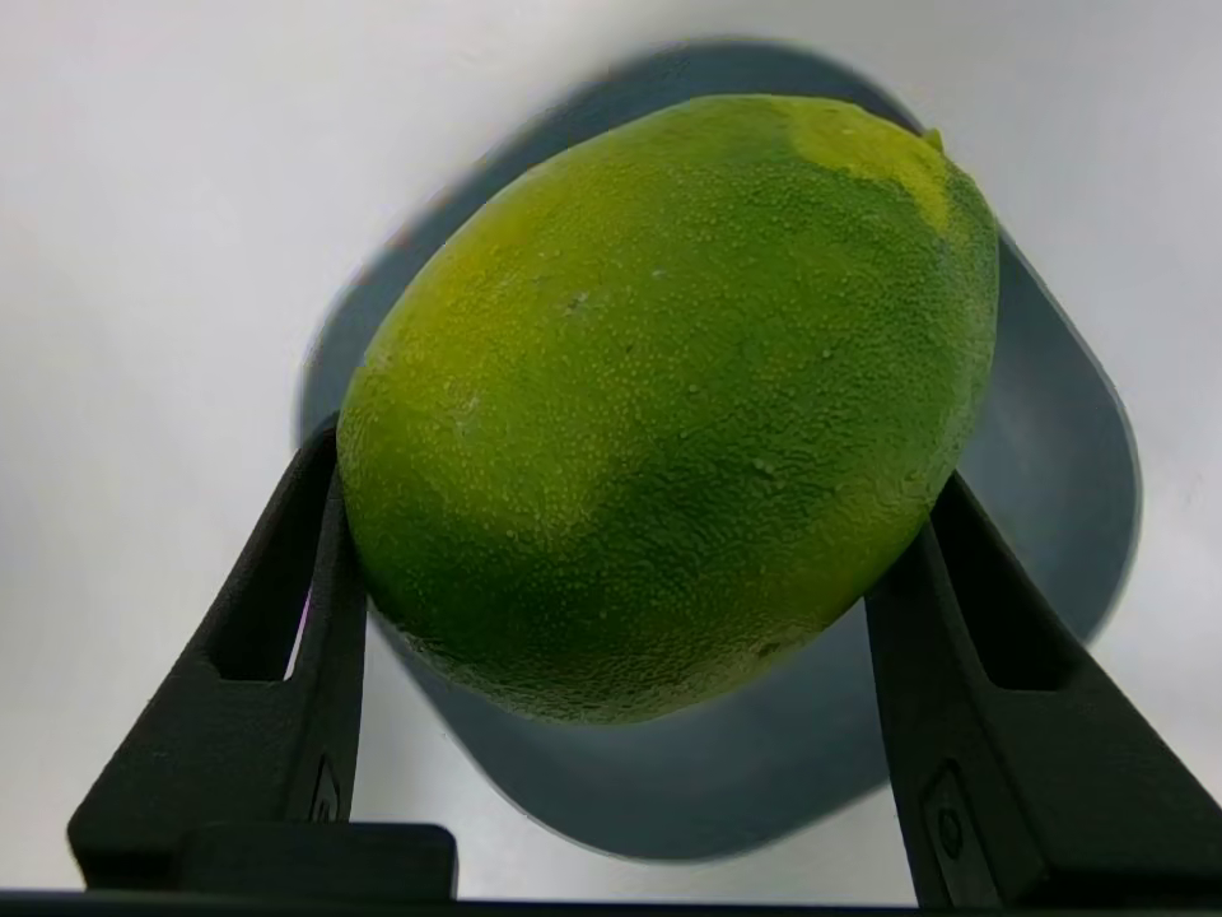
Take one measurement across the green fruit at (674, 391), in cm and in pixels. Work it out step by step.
True size ≈ 5.8 cm
Edge pixels: (487, 204), (869, 586)
Apparent size = sqrt((869 - 487)^2 + (586 - 204)^2) = 540 px
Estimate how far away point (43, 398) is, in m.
0.203
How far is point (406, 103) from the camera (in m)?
0.177
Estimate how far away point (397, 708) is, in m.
0.190
